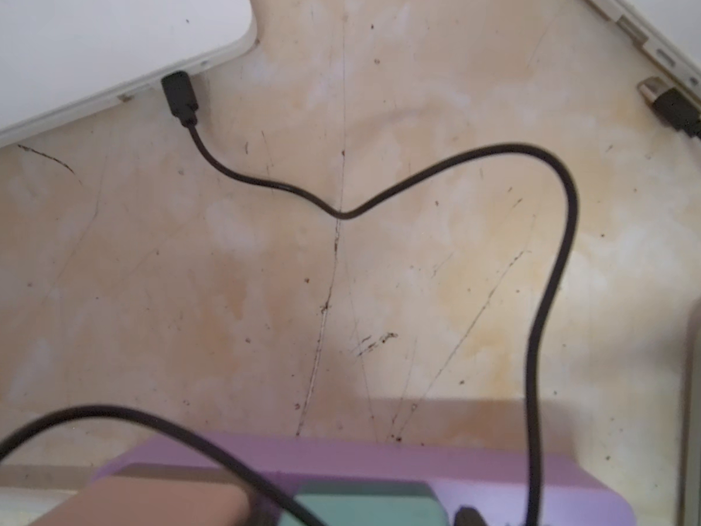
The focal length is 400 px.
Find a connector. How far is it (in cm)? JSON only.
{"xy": [673, 107], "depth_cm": 13.8}
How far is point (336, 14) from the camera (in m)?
0.147
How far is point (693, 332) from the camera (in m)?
0.143
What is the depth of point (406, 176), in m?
0.145
